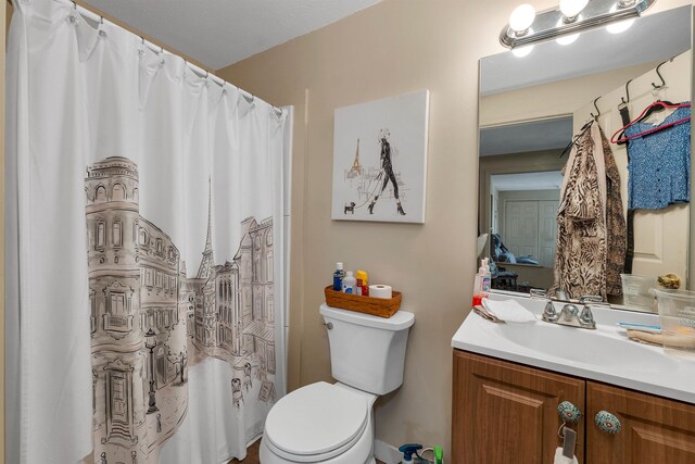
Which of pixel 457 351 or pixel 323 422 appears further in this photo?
pixel 323 422

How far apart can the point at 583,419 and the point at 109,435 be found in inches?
61.7

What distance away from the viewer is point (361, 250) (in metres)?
1.69

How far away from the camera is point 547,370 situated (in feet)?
2.77

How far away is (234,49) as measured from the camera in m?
2.05

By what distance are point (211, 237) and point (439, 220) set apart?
1.10 metres

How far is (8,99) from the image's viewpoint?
0.93 metres

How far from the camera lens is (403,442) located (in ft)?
5.17

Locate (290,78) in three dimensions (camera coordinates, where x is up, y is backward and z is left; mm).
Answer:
(968, -1940, 360)

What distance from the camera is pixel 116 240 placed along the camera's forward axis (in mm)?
1133

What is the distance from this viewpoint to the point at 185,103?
1383 millimetres

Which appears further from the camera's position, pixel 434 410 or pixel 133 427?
pixel 434 410

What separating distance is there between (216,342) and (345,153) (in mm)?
1195

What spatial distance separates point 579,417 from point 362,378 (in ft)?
2.91

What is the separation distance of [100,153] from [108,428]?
102 centimetres

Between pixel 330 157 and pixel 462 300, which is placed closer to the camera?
pixel 462 300

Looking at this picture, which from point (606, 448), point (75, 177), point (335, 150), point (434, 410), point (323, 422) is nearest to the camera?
point (606, 448)

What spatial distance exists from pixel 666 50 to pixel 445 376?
151 cm

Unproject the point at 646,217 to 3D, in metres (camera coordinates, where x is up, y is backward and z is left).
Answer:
(0.05, -1.11, -1.08)

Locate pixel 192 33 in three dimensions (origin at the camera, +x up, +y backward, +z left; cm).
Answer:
(121, -187, 94)

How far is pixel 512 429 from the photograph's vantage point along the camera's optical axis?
0.88 m

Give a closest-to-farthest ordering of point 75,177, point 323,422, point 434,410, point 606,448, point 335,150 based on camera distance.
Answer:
point 606,448, point 75,177, point 323,422, point 434,410, point 335,150

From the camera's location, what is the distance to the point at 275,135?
73.8 inches
